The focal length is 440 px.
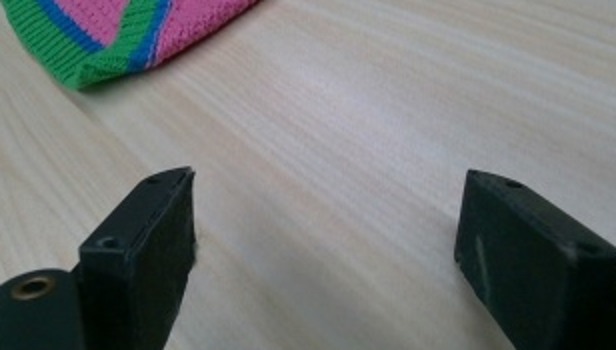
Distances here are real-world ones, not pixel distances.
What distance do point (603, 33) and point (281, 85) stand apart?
97mm

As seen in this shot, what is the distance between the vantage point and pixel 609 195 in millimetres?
108

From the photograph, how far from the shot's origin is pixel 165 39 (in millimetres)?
158

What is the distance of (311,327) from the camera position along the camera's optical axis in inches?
4.28

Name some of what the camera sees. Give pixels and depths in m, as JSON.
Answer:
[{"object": "hem", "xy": [75, 23], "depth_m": 0.188}]

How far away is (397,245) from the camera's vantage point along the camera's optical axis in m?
0.114

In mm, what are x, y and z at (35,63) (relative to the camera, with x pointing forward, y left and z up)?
(186, 123, 50)

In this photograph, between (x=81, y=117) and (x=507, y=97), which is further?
(x=81, y=117)

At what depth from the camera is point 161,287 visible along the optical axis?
73 millimetres

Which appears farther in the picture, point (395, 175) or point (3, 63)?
point (3, 63)

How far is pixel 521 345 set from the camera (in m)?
0.073

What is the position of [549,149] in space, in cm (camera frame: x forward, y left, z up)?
(11.7, -6.3, 0.7)

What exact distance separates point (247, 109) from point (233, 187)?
29mm

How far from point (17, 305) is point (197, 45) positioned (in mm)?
130

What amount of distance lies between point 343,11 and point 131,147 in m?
0.090

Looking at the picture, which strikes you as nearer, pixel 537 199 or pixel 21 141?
pixel 537 199

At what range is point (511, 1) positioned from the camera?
0.142 metres

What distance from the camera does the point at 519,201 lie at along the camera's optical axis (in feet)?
0.246
